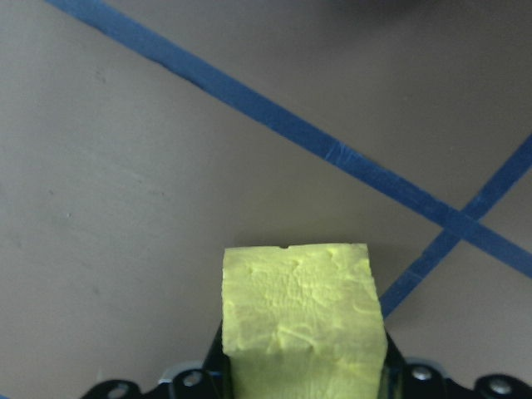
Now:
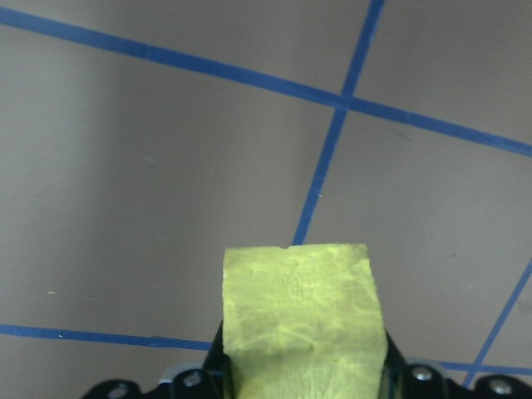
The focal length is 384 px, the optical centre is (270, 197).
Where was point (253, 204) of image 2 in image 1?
out of view
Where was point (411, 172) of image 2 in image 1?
out of view
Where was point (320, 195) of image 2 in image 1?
out of view
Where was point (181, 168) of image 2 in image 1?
out of view
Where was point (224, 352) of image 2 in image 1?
on the gripper
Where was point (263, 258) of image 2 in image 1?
moved
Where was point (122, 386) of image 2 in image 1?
on the gripper
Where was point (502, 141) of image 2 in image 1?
out of view
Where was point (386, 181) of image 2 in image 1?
out of view
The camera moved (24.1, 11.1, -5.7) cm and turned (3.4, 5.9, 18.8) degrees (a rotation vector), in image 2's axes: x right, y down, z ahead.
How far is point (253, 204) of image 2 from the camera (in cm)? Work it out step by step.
Match in image 1: out of view, so can't triangulate
Estimated depth ≈ 30.4 cm
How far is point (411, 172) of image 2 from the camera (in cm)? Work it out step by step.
Match in image 1: out of view, so can't triangulate
Estimated depth ≈ 31.6 cm
